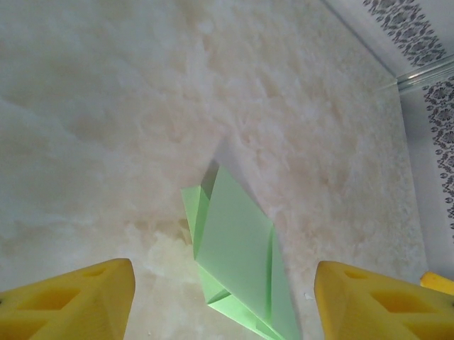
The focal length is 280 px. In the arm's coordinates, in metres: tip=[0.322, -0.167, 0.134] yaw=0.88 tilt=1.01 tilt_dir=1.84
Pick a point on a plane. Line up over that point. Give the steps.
Plane: pixel (237, 263)
Where the gripper would land: (100, 267)
Error right in the image: about 0.100 m
Error up in the image: about 0.003 m
Image right, in the arm's axes = (cos(yaw), sin(yaw)) = (cos(0.88), sin(0.88)) = (0.637, 0.771)
Image up, in the arm's axes = (-sin(yaw), cos(yaw)) = (-0.771, 0.637)
Move = error right * image right + error up * image up = 0.100 * (0.637, 0.771) + 0.003 * (-0.771, 0.637) = (0.061, 0.079) m
New position = tip + move = (0.322, -0.167) + (0.061, 0.079) = (0.383, -0.088) m
Distance to move = sqrt(0.061^2 + 0.079^2) = 0.100 m
Lined up before moving (within 0.02 m)? 0.100 >= 0.02, so no
